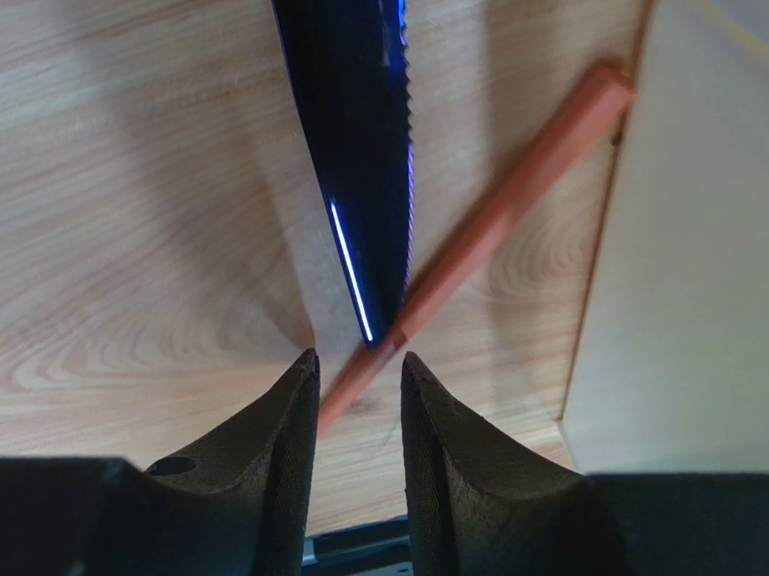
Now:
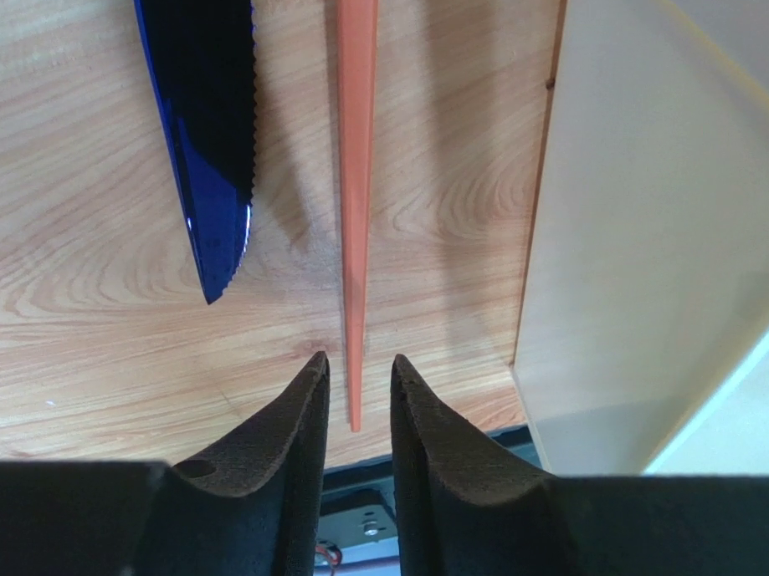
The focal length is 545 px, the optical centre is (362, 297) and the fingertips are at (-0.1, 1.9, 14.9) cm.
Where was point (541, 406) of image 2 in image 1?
[591, 460]
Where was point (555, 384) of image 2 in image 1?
[607, 438]
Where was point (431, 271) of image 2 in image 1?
[479, 329]
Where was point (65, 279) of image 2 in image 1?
[98, 344]
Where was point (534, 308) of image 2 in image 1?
[587, 362]
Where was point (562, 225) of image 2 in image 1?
[625, 276]
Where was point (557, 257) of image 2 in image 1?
[617, 310]
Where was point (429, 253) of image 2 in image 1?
[479, 312]
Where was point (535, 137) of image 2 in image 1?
[596, 193]
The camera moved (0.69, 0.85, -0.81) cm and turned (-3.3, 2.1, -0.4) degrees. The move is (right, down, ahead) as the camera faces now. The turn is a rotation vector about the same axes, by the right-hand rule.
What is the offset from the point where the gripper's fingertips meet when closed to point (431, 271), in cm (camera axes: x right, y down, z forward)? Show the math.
Match in image 1: (479, 329)
Lens distortion: small
Without the rotation = (479, 329) rotated by (3.3, -2.1, 0.4) degrees = (458, 298)
Shift in x = 458 - 431 = 27 px
Pixels from centre = 458 - 362 = 96 px
Depth = (focal length * move right - pixels from centre * move ahead) / shift = (545 * 0.69 - 96 * (-0.81)) / 27 = (376.05 - (-77.76)) / 27 = 453.81 / 27 = 16.8 cm
Right of the camera = (x - centre x) * depth / focal length = (431 - 362) * 16.8 / 545 = 2.1 cm
Down from the camera = (y - centre y) * depth / focal length = (271 - 297) * 16.8 / 545 = -0.8 cm
Offset = (right, down, depth) - fingertips = (2.1, -0.8, 16.8) - (-0.1, 1.9, 14.9) = (2.2, -2.7, 1.9) cm
Between the fingers? no
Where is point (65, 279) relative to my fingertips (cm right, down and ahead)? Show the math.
Match in image 1: (98, 344)
Lens distortion: small
Without the rotation = (98, 344) rotated by (3.3, -2.1, 0.4) degrees = (74, 311)
Shift in y = 311 - 279 = 32 px
Pixels from centre = 311 - 297 = 14 px
Depth = (focal length * move down - pixels from centre * move ahead) / shift = (545 * 0.85 - 14 * (-0.81)) / 32 = (463.25 - (-11.34)) / 32 = 474.59 / 32 = 14.8 cm
Right of the camera = (x - centre x) * depth / focal length = (65 - 362) * 14.8 / 545 = -8.1 cm
Down from the camera = (y - centre y) * depth / focal length = (279 - 297) * 14.8 / 545 = -0.5 cm
Offset = (right, down, depth) - fingertips = (-8.1, -0.5, 14.8) - (-0.1, 1.9, 14.9) = (-8.0, -2.4, -0.1) cm
Between the fingers? no
